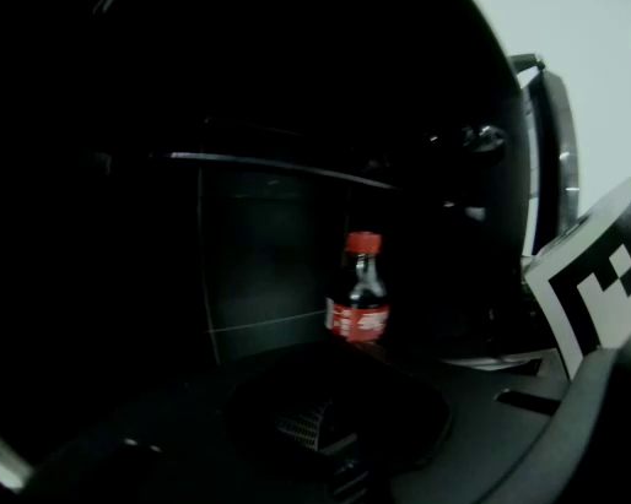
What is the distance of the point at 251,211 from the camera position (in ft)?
0.908

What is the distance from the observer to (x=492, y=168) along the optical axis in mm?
137

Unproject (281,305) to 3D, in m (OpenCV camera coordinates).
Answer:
(-0.061, 0.096, 0.325)

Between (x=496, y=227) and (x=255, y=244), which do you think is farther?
(x=255, y=244)

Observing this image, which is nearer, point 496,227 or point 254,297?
point 496,227

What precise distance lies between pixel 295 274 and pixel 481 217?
28.9 cm

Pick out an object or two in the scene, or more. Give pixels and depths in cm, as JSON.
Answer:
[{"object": "bottle", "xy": [360, 287], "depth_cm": 15.5}]

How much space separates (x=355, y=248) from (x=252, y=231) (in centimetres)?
18.7

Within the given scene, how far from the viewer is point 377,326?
0.153 m

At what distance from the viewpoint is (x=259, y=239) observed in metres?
0.291

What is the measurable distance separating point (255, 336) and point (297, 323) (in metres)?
0.080

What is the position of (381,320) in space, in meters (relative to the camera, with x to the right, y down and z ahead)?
(0.058, 0.062, 0.154)

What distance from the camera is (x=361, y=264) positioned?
0.515 ft

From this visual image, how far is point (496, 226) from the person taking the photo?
0.145 metres

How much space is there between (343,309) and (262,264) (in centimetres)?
18.3

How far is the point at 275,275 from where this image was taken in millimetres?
312

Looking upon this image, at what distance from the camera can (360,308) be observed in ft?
0.494

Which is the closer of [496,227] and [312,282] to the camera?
[496,227]
